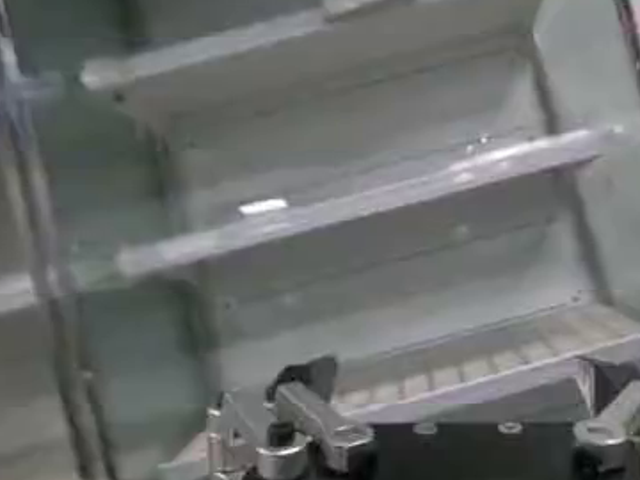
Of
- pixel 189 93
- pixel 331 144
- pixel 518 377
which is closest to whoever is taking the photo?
pixel 518 377

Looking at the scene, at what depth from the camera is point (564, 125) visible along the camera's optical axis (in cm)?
123.9

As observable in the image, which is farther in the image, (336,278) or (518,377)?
(336,278)

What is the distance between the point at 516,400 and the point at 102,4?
4.119 ft

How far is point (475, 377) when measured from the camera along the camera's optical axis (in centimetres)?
100.1

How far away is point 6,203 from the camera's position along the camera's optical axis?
1423 mm

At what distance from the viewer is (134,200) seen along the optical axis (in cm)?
127.9

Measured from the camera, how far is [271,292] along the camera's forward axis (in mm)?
1397

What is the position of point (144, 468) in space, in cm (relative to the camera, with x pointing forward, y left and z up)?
(103.1, 28.1, -37.4)

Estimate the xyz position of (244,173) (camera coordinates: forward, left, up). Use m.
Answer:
(1.423, 0.170, 0.157)

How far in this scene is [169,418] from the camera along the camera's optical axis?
1168 mm

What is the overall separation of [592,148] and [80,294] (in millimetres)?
882

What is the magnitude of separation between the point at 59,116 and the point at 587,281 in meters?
1.118

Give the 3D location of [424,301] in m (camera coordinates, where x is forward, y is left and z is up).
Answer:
(1.351, -0.244, -0.142)

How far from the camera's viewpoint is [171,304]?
1.326 m

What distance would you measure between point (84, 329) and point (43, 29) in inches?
20.87

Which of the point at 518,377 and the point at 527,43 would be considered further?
the point at 527,43

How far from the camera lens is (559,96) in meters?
1.205

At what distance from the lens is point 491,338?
3.980 ft

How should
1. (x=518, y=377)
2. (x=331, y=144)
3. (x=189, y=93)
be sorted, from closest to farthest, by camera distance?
(x=518, y=377), (x=189, y=93), (x=331, y=144)

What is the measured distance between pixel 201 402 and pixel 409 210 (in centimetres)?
62.0

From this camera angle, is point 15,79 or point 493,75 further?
point 493,75

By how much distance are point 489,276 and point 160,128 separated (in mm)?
832
